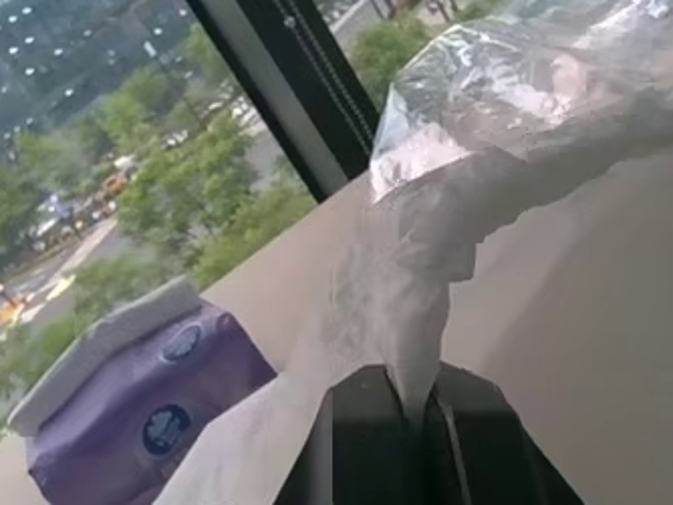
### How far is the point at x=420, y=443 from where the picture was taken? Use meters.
0.078 meters from the camera.

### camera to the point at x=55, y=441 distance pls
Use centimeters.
Close to 32.8 centimeters.

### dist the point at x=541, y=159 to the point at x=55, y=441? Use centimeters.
About 28.6 centimeters apart.

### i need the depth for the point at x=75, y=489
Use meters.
It's 0.321 meters away.

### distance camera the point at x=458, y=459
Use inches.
The point at x=458, y=459 sits about 2.8 inches away.

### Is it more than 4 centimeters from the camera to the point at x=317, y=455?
yep

